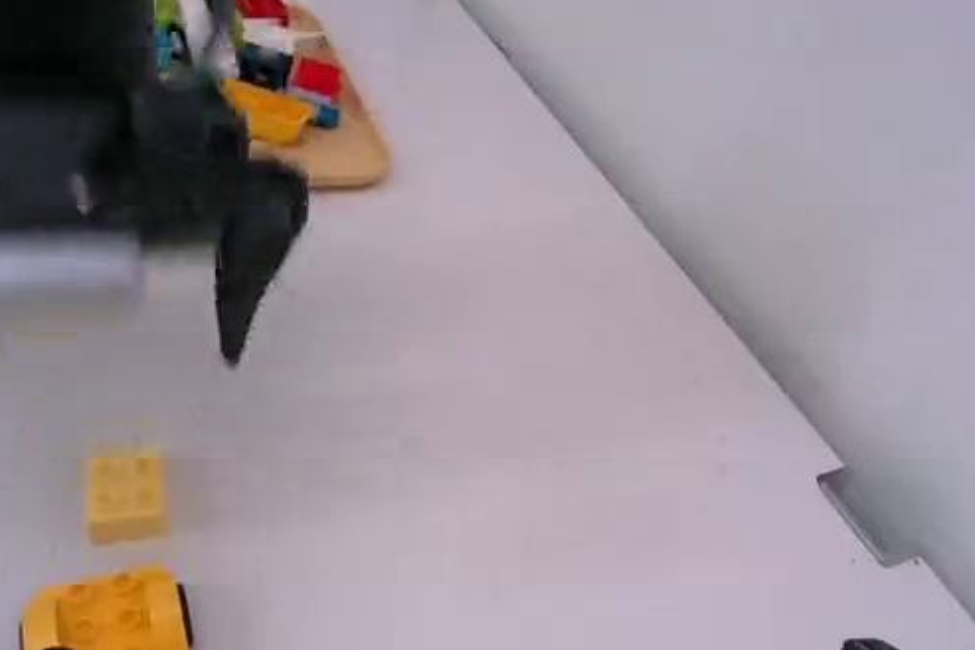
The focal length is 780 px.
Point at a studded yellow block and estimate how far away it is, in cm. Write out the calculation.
Pixel: (125, 483)
Endpoints: (122, 452), (128, 539)
Size in pixels = √((128 − 122)² + (539 − 452)²) = 87 px
Actual size ≈ 4.0 cm
Distance = focal length × actual size / size in pixels = 780 × 4.0 / 87 = 35.9 cm
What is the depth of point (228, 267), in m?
0.266
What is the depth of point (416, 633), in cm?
34.9
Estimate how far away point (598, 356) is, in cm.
49.8
